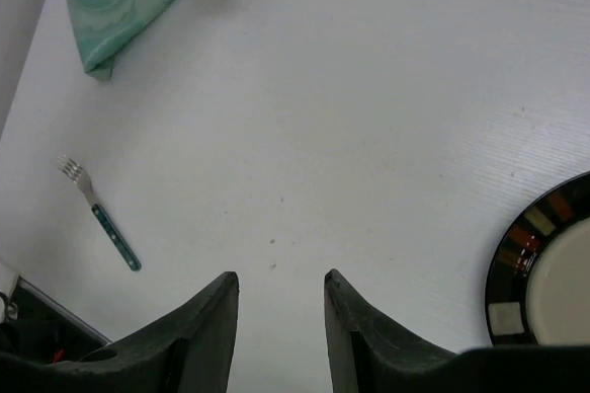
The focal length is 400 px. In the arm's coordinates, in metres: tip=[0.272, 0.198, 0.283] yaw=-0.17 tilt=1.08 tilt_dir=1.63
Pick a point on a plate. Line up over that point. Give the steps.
Plate: at (552, 273)
Going straight down, the gripper lands at: (396, 284)
Gap right in the picture ≈ 0.127 m
Gap up in the picture ≈ 0.006 m
Picture right, in the arm's axes = (cos(yaw), sin(yaw)) = (cos(-0.17), sin(-0.17)) = (0.986, -0.169)
Picture up, in the arm's axes = (-sin(yaw), cos(yaw)) = (0.169, 0.986)
Move = gap right × picture right + gap up × picture up = 0.127 × (0.986, -0.169) + 0.006 × (0.169, 0.986) = (0.126, -0.016) m
Goal = tip + move = (0.272, 0.198) + (0.126, -0.016) = (0.398, 0.182) m
Distance to move = √(0.126² + (-0.016)²) = 0.127 m
Already lined up (within 0.02 m)? 0.127 ≥ 0.02, so no
